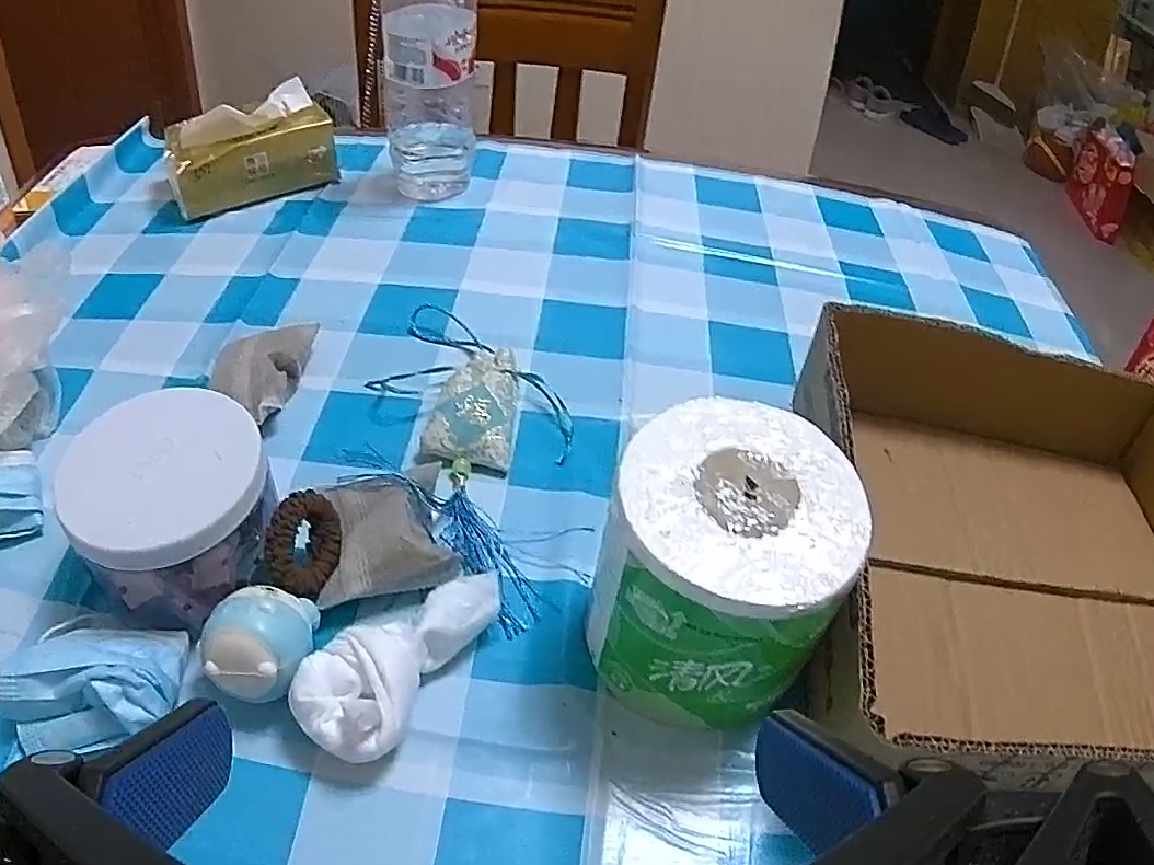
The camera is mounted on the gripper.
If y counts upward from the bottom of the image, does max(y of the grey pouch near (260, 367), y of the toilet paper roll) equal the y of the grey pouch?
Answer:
Yes.
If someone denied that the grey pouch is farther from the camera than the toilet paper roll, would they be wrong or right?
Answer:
Wrong.
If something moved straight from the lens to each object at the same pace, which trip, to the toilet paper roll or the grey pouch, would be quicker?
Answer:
The toilet paper roll.
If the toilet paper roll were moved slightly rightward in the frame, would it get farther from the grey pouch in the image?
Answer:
Yes.
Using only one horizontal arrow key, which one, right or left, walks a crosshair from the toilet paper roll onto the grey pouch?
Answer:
Left.
